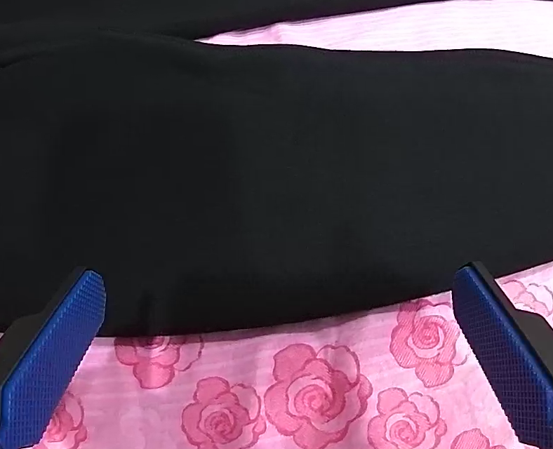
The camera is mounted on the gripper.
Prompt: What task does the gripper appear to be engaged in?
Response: Handling or folding a garment

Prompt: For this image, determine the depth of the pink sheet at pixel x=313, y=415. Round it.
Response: 14 centimetres.

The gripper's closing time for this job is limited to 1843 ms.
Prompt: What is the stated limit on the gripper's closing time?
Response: 1843 ms

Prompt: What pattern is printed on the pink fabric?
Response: Roses

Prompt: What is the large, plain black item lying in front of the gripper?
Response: A piece of black cloth, possibly clothing

